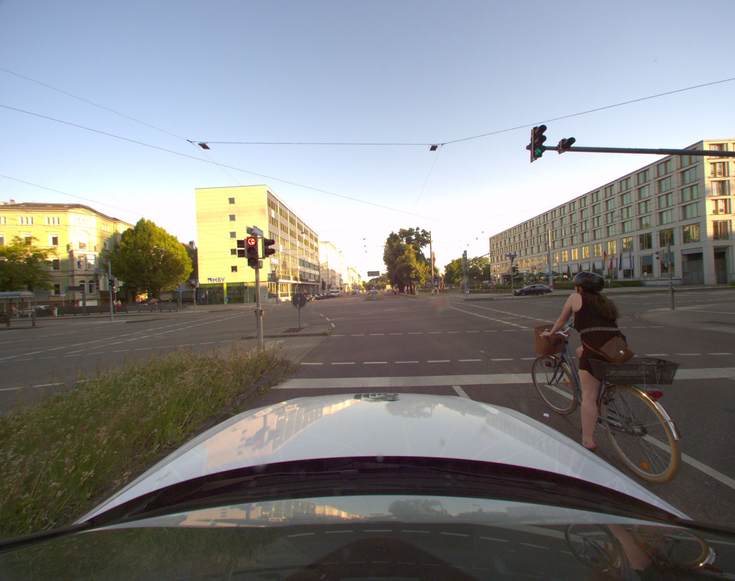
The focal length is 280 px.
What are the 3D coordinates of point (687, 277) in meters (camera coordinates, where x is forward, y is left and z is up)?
(47.40, -54.28, 1.88)

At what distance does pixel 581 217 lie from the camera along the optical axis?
70364 millimetres

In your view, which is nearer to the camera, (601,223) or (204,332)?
(204,332)

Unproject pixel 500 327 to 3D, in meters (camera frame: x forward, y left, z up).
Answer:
(10.82, -5.03, -1.49)

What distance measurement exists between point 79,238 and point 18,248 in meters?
7.88

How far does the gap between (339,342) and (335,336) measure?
134 centimetres

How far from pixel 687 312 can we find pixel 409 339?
14211 mm

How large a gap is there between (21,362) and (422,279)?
5378 cm

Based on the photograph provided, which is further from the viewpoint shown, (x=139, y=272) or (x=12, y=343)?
(x=139, y=272)

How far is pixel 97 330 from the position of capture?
16.0 m

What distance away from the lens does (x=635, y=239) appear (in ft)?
183

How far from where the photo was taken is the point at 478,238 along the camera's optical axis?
23.1m

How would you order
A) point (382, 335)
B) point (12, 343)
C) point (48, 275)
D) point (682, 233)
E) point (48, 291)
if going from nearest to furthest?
1. point (382, 335)
2. point (12, 343)
3. point (48, 275)
4. point (48, 291)
5. point (682, 233)

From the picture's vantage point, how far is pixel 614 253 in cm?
5411

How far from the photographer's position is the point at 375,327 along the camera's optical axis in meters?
11.6

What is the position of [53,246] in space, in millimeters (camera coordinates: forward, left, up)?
(45014, 52212, 6904)

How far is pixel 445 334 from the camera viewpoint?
941 cm

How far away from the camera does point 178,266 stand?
49.9 metres

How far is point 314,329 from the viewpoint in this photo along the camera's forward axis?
10.8m

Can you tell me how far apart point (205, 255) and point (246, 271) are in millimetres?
8695

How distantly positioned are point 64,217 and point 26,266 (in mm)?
9713

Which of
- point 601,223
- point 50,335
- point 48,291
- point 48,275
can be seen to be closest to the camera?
point 50,335

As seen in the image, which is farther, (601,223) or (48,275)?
(601,223)
